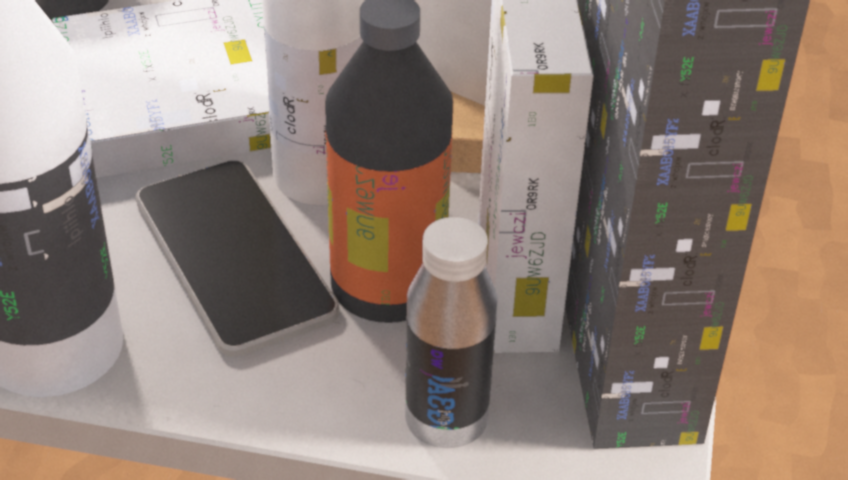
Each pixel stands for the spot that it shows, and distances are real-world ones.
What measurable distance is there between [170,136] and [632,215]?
358 mm

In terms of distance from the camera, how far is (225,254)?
858mm

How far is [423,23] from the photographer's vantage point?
919 millimetres

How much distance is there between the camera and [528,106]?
699 millimetres

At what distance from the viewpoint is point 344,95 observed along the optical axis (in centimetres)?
74.8

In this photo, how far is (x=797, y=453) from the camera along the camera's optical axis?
195.5 cm

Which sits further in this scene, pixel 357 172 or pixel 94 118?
pixel 94 118

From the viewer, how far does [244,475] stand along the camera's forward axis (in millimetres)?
782

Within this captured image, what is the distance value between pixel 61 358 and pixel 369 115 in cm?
20.5

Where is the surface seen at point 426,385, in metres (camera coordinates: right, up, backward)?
(0.001, -0.072, -0.740)

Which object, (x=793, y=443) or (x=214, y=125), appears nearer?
(x=214, y=125)

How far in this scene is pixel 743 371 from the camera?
6.751ft

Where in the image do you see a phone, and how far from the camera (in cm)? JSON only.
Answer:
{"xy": [236, 258], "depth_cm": 85.5}

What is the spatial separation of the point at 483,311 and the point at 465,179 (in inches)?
8.81

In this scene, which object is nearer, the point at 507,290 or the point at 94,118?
the point at 507,290

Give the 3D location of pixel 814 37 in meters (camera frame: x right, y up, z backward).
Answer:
(0.690, 0.358, -2.634)

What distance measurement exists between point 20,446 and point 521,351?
4.188ft

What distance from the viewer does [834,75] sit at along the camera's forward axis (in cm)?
255.4
